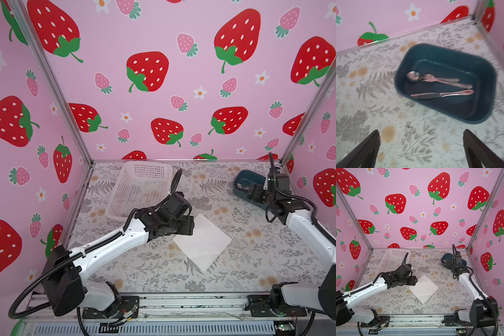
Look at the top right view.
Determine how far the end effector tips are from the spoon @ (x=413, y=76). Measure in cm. 22.1
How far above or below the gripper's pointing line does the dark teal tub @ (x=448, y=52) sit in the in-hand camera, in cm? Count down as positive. -3.5
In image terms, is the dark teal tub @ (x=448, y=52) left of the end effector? no
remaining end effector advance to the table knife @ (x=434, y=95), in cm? 17.6
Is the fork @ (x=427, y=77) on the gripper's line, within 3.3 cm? no
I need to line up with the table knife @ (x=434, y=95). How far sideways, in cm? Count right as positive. +4.2
